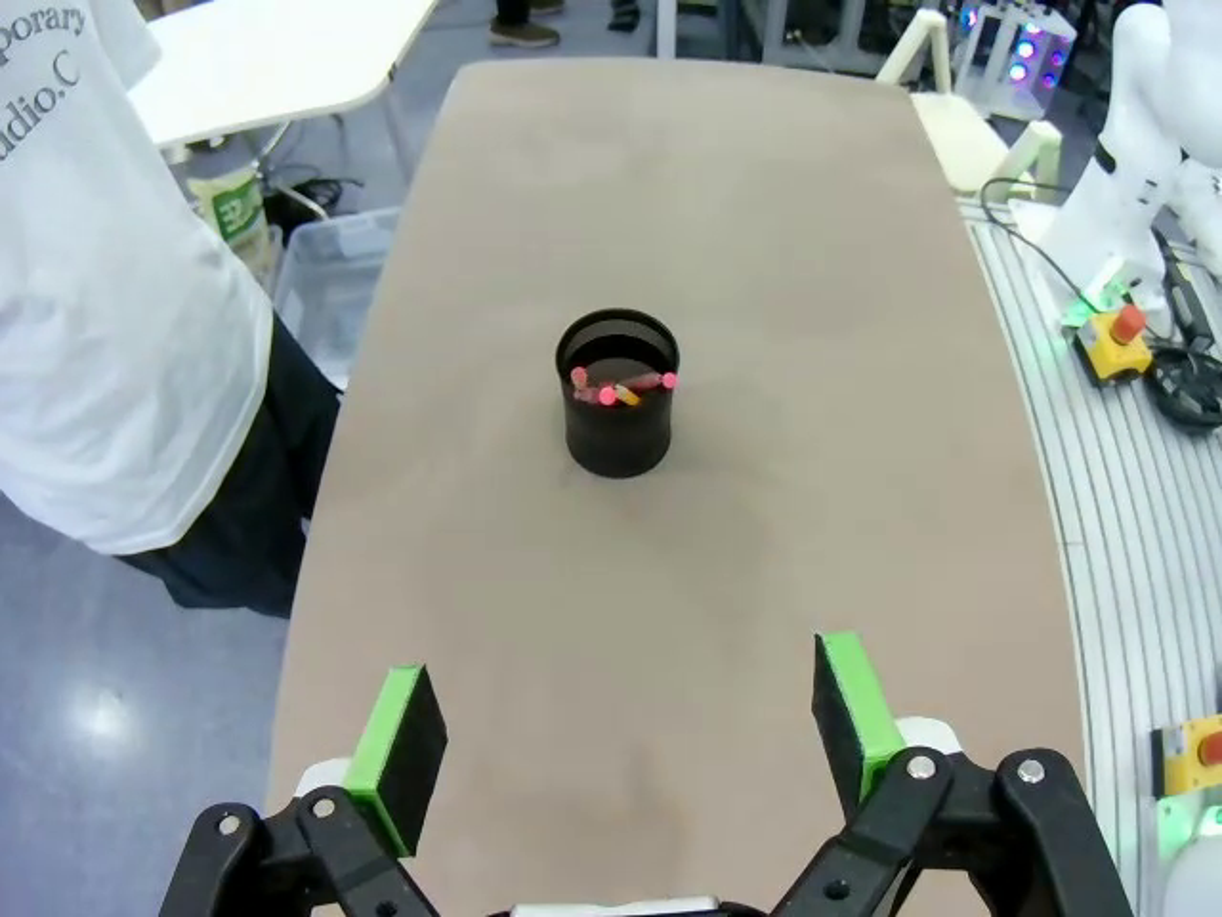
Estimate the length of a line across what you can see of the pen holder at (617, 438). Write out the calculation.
Actual span: about 12.1 cm
Edge pixels: (617, 310), (617, 476)
Span in the image = 476 - 310 = 166 px
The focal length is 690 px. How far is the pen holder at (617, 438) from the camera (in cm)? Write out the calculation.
Distance = focal length * actual span / span in the image = 690 * 12.1 / 166 = 50.3 cm
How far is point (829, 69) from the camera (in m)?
2.140
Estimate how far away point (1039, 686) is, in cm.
43.8
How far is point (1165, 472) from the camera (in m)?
0.662
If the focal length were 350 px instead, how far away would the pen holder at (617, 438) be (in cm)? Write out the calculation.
Distance = focal length * actual span / span in the image = 350 * 12.1 / 166 = 25.5 cm
